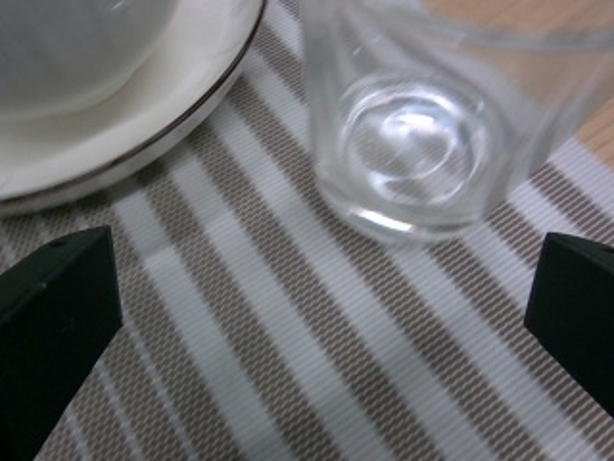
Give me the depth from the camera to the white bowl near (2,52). 94mm
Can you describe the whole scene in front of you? A clear glass stands on a striped grey-brown and white cloth, with a white dish on a dark-rimmed white plate at the upper left. A light wood-coloured surface shows at the upper right. My two dark gripper fingers come in from the left and right edges.
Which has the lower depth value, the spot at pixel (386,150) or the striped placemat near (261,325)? the striped placemat near (261,325)
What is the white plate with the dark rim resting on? It is resting on the striped cloth.
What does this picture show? It shows a clear glass and a white dish on a plate, set on a striped cloth between your dark gripper fingers.
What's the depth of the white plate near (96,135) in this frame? 152mm
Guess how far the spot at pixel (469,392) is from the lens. 120mm
